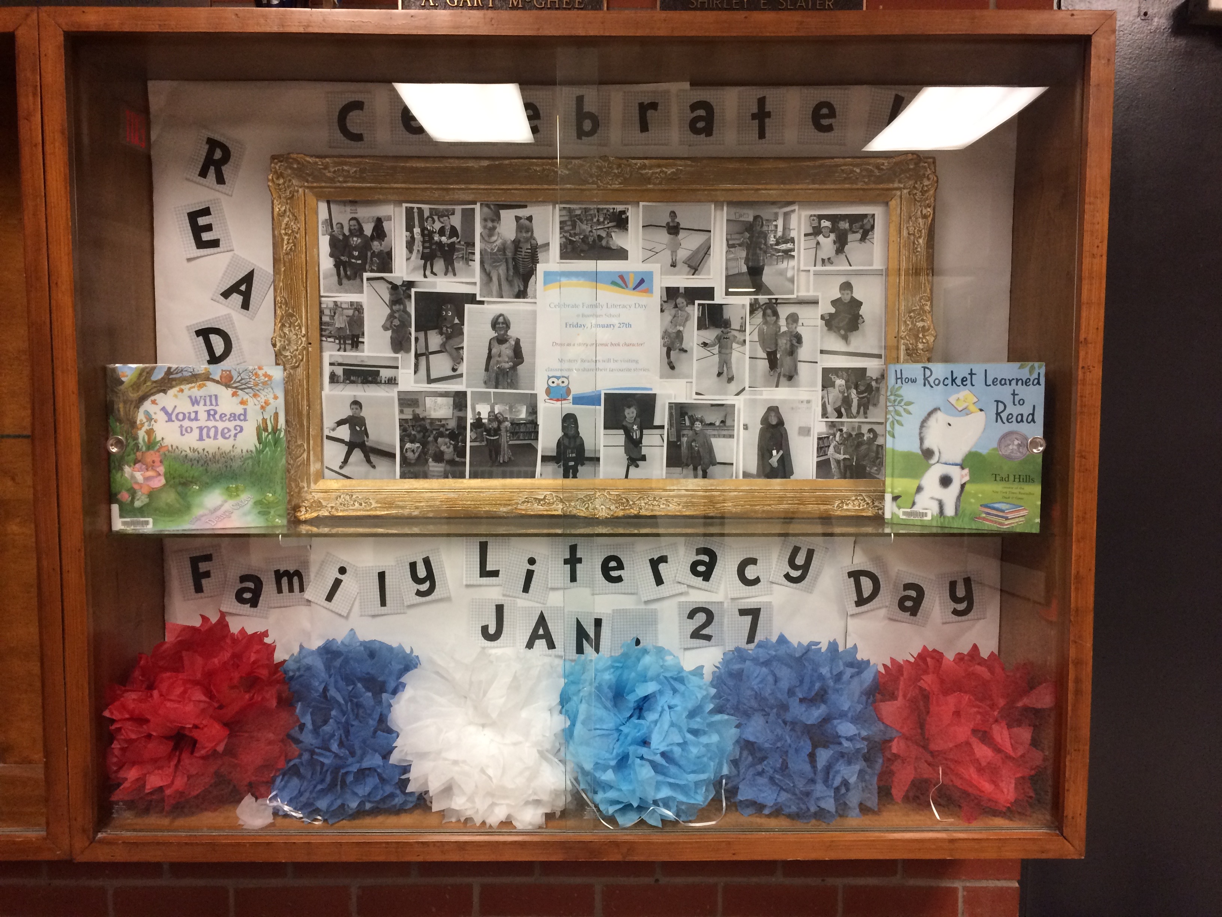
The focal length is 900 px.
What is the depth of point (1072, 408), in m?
1.316
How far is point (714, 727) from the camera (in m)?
1.409
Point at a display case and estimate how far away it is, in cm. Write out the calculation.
Location: (649, 396)
Edge pixels: (55, 426), (1096, 440)
Span in pixels = √((1096 - 55)² + (440 - 426)²) = 1041 px
Actual span ≈ 165.4 cm
Distance = focal length × actual span / span in pixels = 900 × 165.4 / 1041 = 143.0 cm
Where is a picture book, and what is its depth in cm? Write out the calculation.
Location: (195, 446)
Edge pixels: (106, 441), (283, 453)
Span in pixels = √((283 - 106)² + (453 - 441)²) = 177 px
Actual span ≈ 27.7 cm
Distance = focal length × actual span / span in pixels = 900 × 27.7 / 177 = 140.8 cm
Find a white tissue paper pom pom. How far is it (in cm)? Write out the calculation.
Location: (483, 734)
Edge pixels: (436, 652), (535, 827)
Span in pixels = √((535 - 436)² + (827 - 652)²) = 201 px
Actual span ≈ 31.6 cm
Distance = focal length × actual span / span in pixels = 900 × 31.6 / 201 = 141.5 cm
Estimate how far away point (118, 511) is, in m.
1.385
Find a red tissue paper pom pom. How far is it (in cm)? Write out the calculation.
Location: (200, 717)
Edge pixels: (112, 795), (281, 663)
Span in pixels = √((281 - 112)² + (795 - 663)²) = 214 px
Actual span ≈ 33.3 cm
Distance = focal length × actual span / span in pixels = 900 × 33.3 / 214 = 140.0 cm
